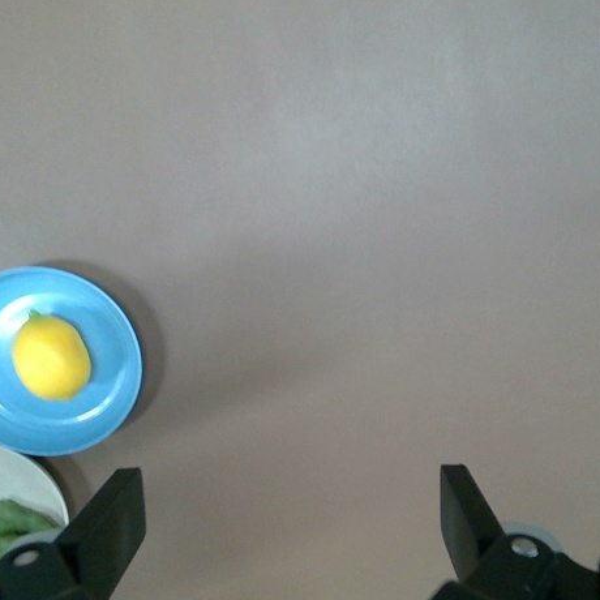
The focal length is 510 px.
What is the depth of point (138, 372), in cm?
52.1
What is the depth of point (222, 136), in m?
0.506
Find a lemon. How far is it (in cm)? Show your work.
Pixel: (52, 361)
Endpoints: (15, 340), (88, 377)
Size in the image = √((88 - 15)² + (377 - 340)²) = 82 px
Actual size ≈ 7.4 cm
Depth = focal length × actual size / size in the image = 510 × 7.4 / 82 = 46.0 cm
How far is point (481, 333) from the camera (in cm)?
56.0
